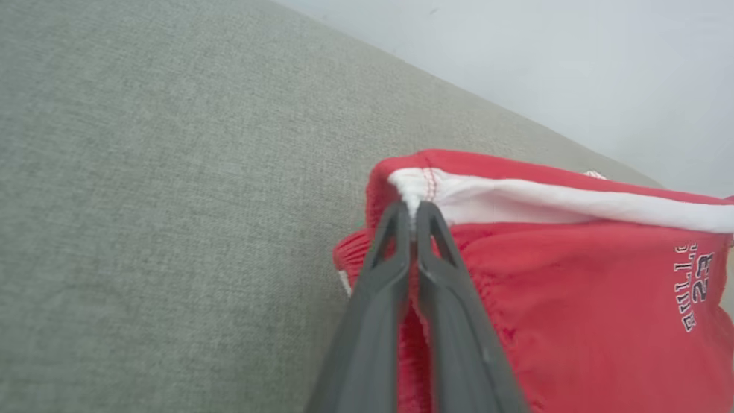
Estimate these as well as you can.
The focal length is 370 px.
Q1. Give me the depth of the spot at (128, 110). In centimetres, please. Reply in plain English.
A1. From where the picture was taken, the spot at (128, 110) is about 16.0 cm away.

Q2. What is the Euclidean distance between the spot at (168, 285) and the spot at (337, 303) in centimetres? Reply in plain English.
A2. The distance of the spot at (168, 285) from the spot at (337, 303) is about 6.2 cm.

Q3. Next, the distance between the spot at (66, 242) and the spot at (605, 116). In centimetres, please. Reply in plain English.
A3. The spot at (605, 116) lies at a distance from the spot at (66, 242) of about 74.9 cm.

Q4. What depth would a depth sensor at the camera report for the spot at (337, 303) in centimetres? Reply in plain English.
A4. The distance between the camera and the spot at (337, 303) comes out to 15.2 cm.

Q5. Quick check: how far is the spot at (128, 110) from the spot at (89, 46) in centimetres? Reply in plain English.
A5. The estimated distance from the spot at (89, 46) to the spot at (128, 110) is 4.4 cm.

